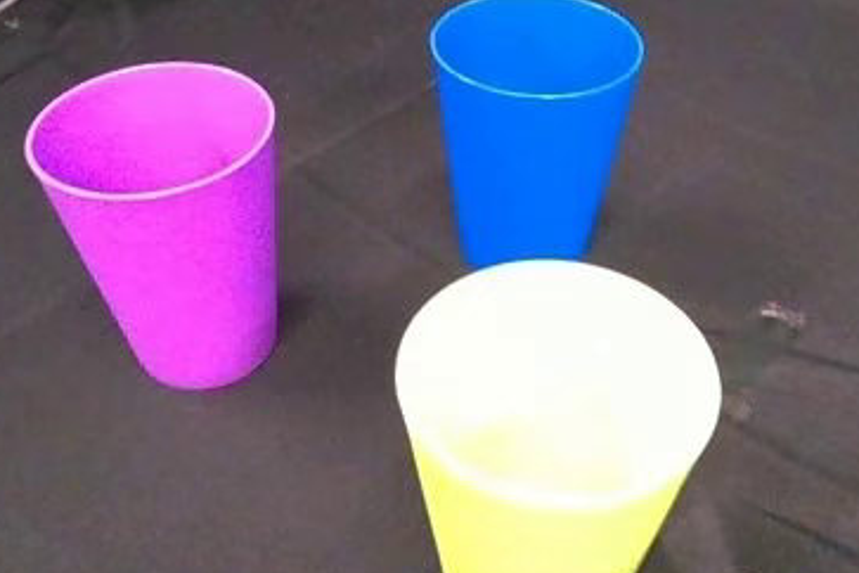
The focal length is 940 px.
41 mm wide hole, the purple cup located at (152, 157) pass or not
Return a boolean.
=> false
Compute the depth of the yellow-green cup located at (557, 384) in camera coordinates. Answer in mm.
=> Depth: 219 mm.
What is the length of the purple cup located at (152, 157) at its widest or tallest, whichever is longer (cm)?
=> That's around 9.2 cm.
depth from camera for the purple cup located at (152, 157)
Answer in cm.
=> The purple cup located at (152, 157) sits about 27.9 cm away.
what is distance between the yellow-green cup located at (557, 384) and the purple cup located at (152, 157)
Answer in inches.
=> Approximately 5.7 in.
